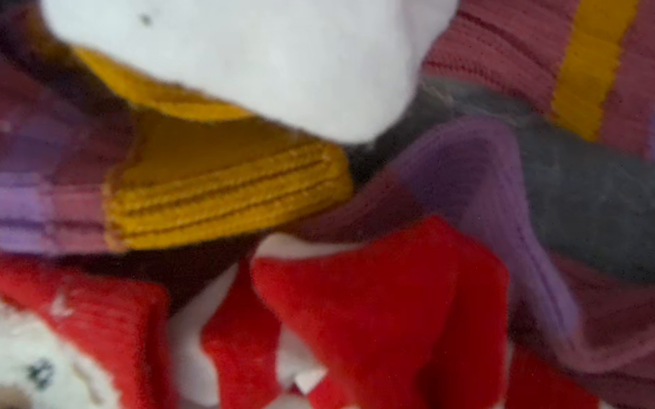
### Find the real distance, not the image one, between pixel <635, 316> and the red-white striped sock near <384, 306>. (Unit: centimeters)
Around 5.7 cm, point to point.

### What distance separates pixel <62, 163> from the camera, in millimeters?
92 mm.

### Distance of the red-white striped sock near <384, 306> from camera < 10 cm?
Yes

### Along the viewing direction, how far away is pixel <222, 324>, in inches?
It's roughly 3.8 in from the lens.

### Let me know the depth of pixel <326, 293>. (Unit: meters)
Roughly 0.081 m.

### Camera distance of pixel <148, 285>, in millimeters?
It's about 98 mm away.

